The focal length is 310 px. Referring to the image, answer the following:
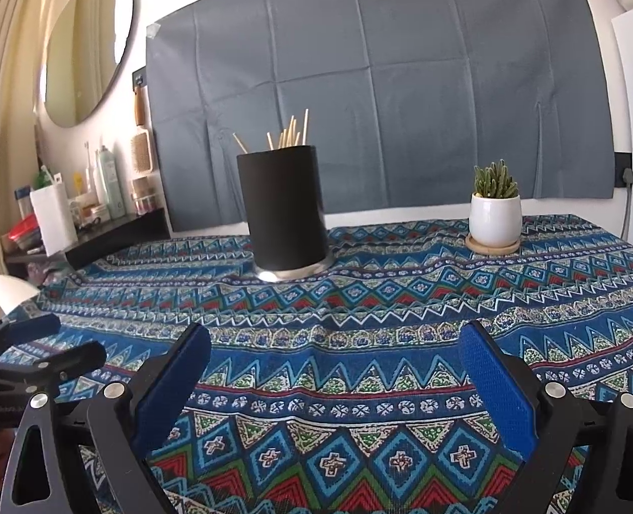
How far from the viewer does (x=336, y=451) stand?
5.99 inches

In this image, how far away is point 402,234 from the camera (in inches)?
19.73

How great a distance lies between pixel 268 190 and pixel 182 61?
1.853 feet

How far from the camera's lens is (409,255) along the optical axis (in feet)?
1.355

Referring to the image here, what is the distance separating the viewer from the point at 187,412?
0.623 ft

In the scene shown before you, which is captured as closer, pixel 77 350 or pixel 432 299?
pixel 77 350

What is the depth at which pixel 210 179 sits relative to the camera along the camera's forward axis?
0.720 m

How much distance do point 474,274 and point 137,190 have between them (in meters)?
0.803

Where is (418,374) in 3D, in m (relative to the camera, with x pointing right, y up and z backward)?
(0.071, -0.084, -0.201)

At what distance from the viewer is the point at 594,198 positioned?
50.2cm

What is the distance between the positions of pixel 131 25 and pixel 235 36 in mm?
399

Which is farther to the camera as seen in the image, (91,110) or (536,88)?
(91,110)

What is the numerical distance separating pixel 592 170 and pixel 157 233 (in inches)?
43.88

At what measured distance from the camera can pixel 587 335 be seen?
178 mm

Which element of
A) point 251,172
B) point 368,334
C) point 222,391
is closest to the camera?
point 222,391

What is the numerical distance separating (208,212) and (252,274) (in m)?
0.399

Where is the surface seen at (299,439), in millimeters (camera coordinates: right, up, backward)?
(-11, -111, -164)

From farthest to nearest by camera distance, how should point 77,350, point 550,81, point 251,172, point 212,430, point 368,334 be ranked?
1. point 550,81
2. point 251,172
3. point 368,334
4. point 212,430
5. point 77,350

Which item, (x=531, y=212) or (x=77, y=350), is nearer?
(x=77, y=350)

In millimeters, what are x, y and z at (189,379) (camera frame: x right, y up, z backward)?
(-43, -41, -92)

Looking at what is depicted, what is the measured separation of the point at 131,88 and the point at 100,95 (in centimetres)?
14.7

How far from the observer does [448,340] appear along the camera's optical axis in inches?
9.03

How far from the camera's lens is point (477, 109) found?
0.518 meters
